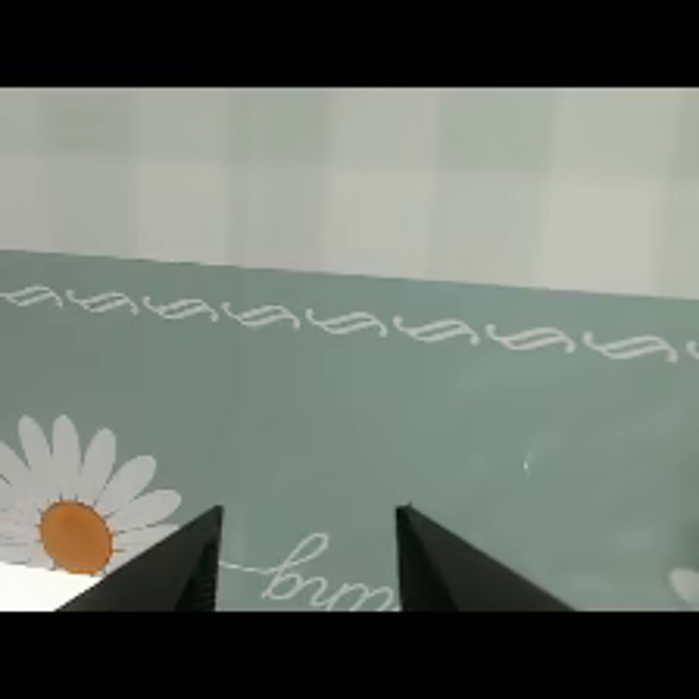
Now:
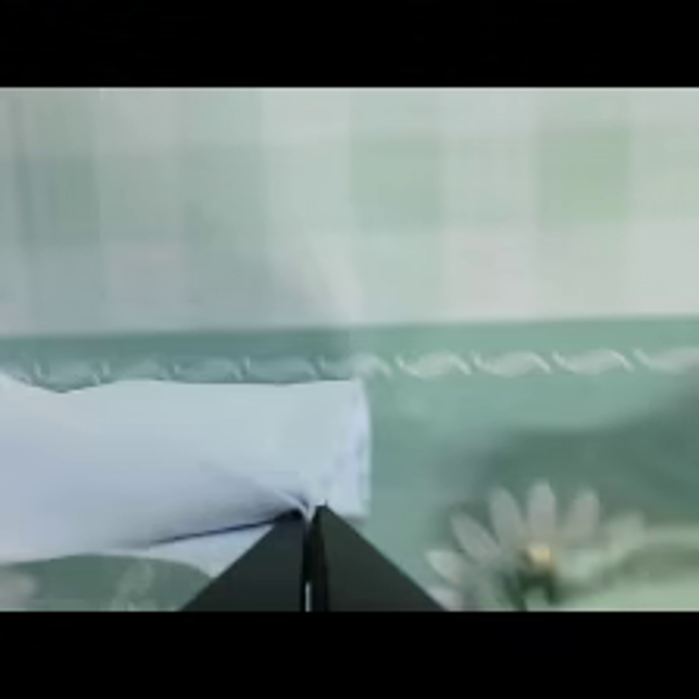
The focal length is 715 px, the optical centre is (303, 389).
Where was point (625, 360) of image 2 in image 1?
out of view
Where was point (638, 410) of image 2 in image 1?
out of view
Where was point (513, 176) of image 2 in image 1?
out of view
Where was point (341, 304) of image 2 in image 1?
[635, 262]
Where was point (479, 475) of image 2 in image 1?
out of view
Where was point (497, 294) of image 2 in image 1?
out of view
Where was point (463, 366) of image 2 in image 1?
out of view
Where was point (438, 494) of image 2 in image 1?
out of view
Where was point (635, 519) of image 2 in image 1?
out of view
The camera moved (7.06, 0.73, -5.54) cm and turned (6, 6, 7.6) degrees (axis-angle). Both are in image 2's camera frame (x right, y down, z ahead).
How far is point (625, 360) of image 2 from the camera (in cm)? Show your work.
Match in image 1: out of view, so can't triangulate
Depth by eye ≈ 32.3 cm
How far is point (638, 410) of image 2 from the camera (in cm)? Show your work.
Match in image 1: out of view, so can't triangulate
Depth by eye ≈ 32.4 cm
